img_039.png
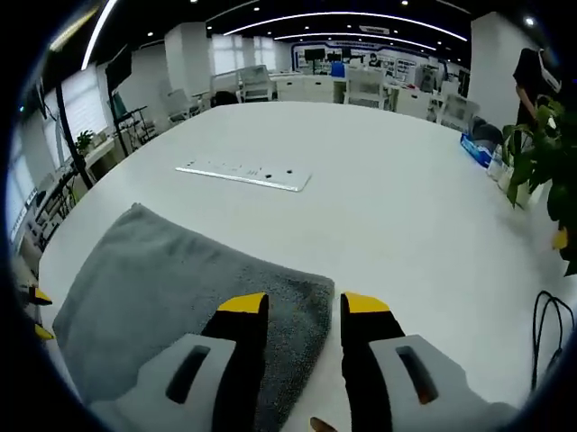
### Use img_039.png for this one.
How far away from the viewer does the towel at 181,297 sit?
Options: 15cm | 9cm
15cm

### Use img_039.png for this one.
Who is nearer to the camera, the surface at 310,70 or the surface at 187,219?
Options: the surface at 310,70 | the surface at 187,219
the surface at 187,219

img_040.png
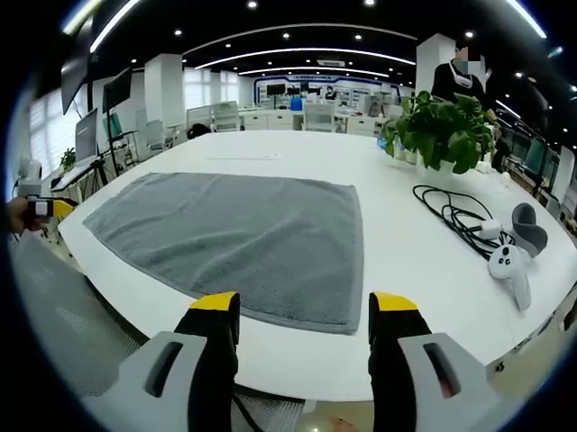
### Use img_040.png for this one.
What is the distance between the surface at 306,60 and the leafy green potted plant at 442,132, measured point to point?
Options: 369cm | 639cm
639cm

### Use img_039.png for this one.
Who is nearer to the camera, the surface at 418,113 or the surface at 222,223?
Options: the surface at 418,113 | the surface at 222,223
the surface at 222,223

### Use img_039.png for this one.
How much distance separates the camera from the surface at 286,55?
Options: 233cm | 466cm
466cm

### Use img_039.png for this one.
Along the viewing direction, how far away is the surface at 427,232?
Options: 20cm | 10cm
20cm

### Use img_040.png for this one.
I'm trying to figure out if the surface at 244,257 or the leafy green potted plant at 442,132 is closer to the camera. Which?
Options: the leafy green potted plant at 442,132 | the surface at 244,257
the surface at 244,257

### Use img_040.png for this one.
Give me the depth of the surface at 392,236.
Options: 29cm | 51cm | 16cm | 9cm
29cm

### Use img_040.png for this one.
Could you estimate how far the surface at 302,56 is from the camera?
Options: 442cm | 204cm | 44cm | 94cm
442cm

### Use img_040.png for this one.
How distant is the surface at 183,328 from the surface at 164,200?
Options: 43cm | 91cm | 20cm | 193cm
43cm

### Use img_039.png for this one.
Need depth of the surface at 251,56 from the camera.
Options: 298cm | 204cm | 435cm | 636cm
435cm

